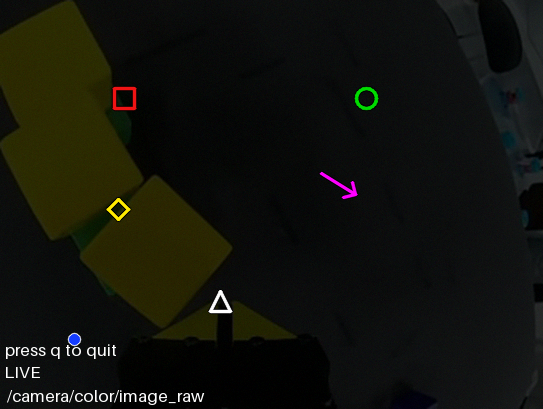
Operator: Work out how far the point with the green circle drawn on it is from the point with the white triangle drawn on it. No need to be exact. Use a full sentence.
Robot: The segment joining the point with the green circle drawn on it and the point with the white triangle drawn on it has a length of 7 in.
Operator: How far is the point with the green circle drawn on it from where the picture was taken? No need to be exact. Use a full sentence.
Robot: Seen from the camera, the point with the green circle drawn on it lies at a depth of 9 in.
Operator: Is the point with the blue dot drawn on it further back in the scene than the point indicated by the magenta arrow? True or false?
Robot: False.
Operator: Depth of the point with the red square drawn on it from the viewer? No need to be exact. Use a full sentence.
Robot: From the lens, the point with the red square drawn on it is about 6 in away.
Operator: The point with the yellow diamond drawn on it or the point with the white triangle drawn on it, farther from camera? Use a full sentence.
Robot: For the point with the yellow diamond drawn on it versus the point with the white triangle drawn on it, the deeper object is the point with the white triangle drawn on it.
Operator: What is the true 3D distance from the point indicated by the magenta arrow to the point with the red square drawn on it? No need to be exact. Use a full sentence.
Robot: The point with the red square drawn on it lies at a distance from the point indicated by the magenta arrow of about 6 in.
